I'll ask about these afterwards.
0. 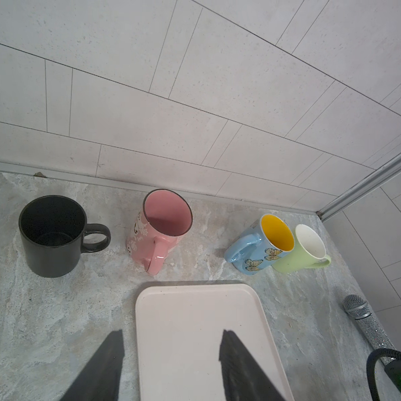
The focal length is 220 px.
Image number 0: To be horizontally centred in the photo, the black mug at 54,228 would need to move right.
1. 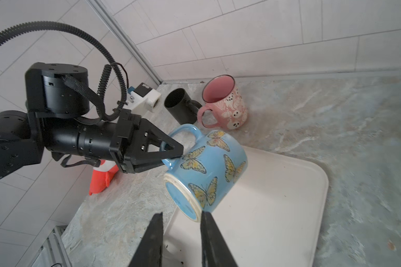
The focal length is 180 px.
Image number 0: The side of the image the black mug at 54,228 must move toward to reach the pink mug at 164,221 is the right.
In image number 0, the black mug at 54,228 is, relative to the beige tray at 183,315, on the left.
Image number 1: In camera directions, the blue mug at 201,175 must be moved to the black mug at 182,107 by 1.1 inches to the left, 4.2 inches up and 11.7 inches forward.
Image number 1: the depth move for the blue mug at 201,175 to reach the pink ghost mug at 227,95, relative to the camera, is farther
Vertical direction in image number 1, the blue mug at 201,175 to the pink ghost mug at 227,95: up.
